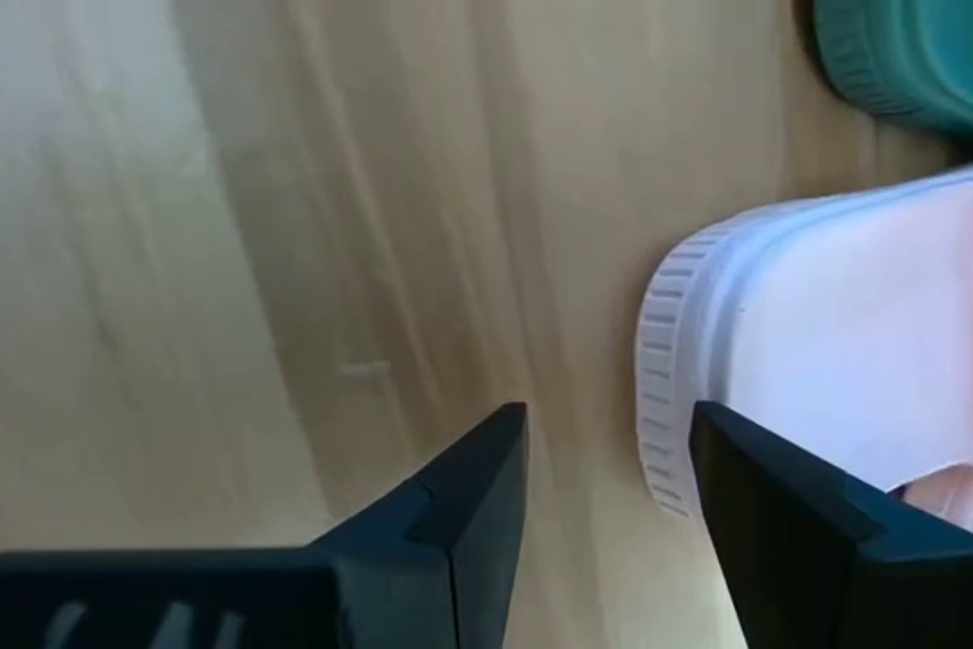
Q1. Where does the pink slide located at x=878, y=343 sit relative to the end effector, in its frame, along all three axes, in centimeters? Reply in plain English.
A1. The move that takes the tool tip to the pink slide located at x=878, y=343, in its own frame, is 6.4 cm right, 0.4 cm up and 3.1 cm forward.

